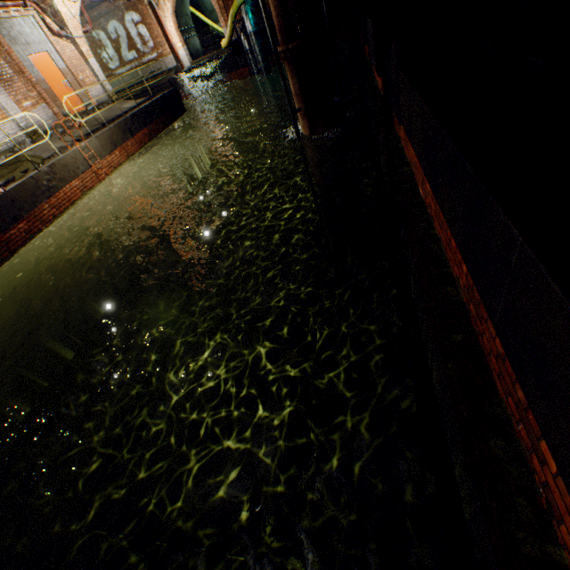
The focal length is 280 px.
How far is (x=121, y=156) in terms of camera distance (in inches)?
451

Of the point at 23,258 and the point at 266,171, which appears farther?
the point at 266,171

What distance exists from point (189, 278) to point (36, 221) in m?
4.81

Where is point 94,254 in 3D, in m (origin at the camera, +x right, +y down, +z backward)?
(-6.55, -1.06, -9.82)

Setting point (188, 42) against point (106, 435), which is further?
point (188, 42)

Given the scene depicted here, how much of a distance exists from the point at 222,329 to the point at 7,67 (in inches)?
473

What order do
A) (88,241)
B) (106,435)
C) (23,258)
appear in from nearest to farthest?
(106,435) < (23,258) < (88,241)

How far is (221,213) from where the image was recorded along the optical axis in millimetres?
14531

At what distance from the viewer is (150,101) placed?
46.1 ft

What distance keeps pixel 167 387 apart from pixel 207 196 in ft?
36.3

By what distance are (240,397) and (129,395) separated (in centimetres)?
336

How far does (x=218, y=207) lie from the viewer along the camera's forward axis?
15.0 m

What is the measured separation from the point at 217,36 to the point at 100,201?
1047 inches

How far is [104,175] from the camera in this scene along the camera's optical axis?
1059 centimetres

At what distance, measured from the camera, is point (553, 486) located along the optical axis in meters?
1.42

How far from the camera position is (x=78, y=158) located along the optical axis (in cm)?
964

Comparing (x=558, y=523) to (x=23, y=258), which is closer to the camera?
(x=558, y=523)

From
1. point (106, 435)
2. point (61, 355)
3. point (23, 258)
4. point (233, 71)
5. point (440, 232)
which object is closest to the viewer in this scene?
point (440, 232)

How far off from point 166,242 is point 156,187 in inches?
105

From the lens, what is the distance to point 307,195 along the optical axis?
13.5 m

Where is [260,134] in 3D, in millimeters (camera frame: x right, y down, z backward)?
(-1779, -10901, -20703)

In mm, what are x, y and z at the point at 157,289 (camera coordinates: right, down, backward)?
(-4905, 154, -10938)

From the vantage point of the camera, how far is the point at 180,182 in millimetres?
14898
